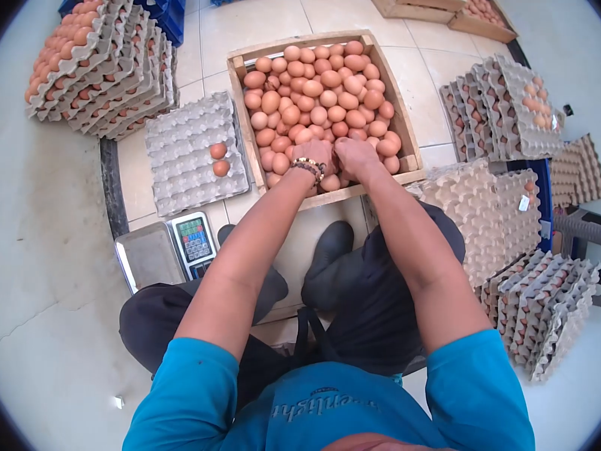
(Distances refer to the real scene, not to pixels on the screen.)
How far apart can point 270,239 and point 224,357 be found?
154mm

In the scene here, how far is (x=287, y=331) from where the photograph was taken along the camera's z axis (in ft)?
1.88

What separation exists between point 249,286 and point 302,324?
308mm

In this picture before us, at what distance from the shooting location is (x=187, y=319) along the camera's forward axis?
0.647 feet

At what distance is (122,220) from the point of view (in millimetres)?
621

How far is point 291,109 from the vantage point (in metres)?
0.50

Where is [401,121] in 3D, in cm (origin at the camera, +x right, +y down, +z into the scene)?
(24.3, -24.8, 47.8)

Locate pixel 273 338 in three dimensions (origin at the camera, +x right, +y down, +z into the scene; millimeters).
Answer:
(-71, 293, 548)

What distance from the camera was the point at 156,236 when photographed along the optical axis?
56.0cm

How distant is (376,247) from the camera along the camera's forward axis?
0.36 metres

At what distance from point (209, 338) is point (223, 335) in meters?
0.01

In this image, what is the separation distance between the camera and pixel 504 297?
0.49 metres

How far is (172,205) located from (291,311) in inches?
18.75

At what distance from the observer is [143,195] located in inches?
25.87

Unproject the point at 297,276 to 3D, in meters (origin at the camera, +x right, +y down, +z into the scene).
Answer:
(-0.010, 0.161, 0.715)

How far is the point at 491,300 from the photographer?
0.55 metres

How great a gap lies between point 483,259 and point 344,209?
0.43m
